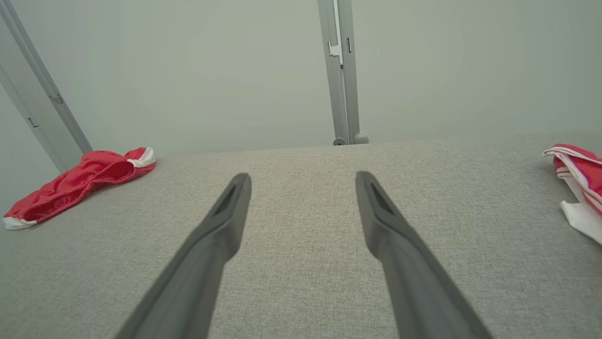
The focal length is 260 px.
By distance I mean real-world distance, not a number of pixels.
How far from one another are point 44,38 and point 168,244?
0.91 metres

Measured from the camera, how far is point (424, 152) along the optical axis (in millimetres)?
377

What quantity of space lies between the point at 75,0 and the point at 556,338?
1.09 meters

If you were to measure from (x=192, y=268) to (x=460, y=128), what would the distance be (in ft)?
2.40

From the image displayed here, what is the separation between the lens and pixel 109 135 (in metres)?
0.88

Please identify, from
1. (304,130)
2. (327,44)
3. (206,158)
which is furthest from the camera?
(304,130)

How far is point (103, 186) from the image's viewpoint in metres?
0.46

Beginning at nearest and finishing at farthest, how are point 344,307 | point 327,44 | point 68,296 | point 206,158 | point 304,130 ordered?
1. point 344,307
2. point 68,296
3. point 206,158
4. point 327,44
5. point 304,130

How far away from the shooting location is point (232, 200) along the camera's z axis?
94 millimetres

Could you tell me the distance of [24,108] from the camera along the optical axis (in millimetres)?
749

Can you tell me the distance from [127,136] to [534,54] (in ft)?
3.73

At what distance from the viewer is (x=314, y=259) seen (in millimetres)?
246

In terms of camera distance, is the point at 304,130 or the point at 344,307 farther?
the point at 304,130

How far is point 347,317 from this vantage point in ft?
0.66

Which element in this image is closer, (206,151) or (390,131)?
(390,131)

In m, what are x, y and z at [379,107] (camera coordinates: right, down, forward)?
(0.200, -0.156, 0.672)

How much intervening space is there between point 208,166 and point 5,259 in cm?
29.6

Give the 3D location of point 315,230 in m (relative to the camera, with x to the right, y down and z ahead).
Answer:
(0.015, 0.063, 0.277)

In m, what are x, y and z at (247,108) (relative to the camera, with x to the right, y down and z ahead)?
(-0.153, -0.171, 0.742)

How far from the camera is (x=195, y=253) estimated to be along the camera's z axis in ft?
0.24

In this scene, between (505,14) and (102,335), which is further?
(505,14)

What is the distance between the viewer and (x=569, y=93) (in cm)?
55.8

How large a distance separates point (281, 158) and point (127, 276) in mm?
258
